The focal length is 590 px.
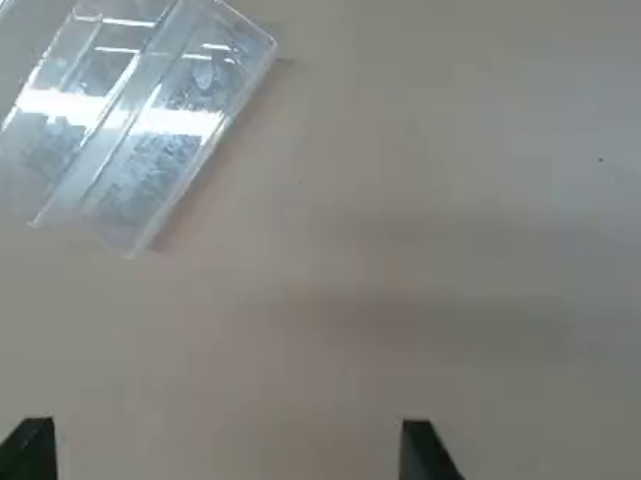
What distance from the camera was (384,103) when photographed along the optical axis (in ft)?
1.93

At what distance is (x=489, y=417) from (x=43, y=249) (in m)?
0.50

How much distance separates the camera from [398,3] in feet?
1.89

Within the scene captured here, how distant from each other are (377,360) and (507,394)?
0.14 metres

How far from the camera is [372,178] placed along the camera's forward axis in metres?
0.60

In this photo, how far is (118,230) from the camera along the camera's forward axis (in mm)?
575

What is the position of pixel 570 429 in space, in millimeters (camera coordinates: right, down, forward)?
(264, 202, 649)

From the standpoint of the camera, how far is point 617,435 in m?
0.65

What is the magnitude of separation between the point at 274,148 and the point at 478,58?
219 millimetres

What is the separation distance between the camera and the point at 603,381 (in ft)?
2.12

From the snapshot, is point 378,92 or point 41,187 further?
point 378,92

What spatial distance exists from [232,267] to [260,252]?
0.03 meters

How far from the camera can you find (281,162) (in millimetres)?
585

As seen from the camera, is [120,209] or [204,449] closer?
[120,209]

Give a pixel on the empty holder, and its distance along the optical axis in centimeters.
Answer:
(71, 124), 44.5 centimeters

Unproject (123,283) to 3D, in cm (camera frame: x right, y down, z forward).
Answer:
(-20.2, 4.4, 58.5)

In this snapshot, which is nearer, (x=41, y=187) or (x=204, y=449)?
(x=41, y=187)

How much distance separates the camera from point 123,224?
1.883 ft
